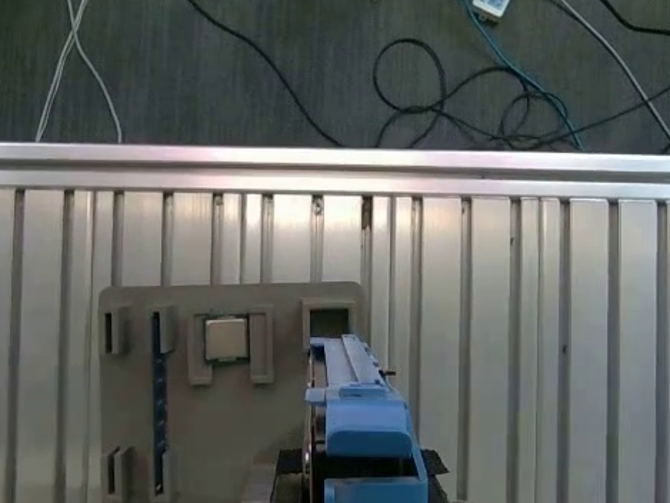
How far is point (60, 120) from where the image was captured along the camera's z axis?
129.2 cm

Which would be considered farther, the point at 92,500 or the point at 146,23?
the point at 146,23

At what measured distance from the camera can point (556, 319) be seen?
45.9cm

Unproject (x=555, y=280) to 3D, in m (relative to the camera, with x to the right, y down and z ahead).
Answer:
(0.177, 0.024, 0.460)

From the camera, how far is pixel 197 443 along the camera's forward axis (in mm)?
434

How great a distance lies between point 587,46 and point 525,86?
0.18 meters

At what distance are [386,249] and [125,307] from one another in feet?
0.68

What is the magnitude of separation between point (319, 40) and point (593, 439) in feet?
3.60

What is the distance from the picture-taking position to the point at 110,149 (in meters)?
0.45

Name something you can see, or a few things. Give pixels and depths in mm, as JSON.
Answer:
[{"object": "grey holder", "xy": [137, 302], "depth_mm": 437}, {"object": "slatted desk", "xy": [579, 339], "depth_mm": 458}, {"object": "disk", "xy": [349, 369], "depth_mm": 181}, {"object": "small chip", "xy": [223, 339], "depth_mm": 429}]

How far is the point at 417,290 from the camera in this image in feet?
1.51

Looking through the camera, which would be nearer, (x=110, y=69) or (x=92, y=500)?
(x=92, y=500)

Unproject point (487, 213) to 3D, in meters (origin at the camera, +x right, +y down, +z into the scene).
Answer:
(0.123, -0.030, 0.461)

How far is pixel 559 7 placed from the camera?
1.34 meters

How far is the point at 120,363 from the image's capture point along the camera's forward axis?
1.426 ft

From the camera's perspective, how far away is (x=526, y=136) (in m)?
1.32

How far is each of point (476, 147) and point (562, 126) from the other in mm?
208
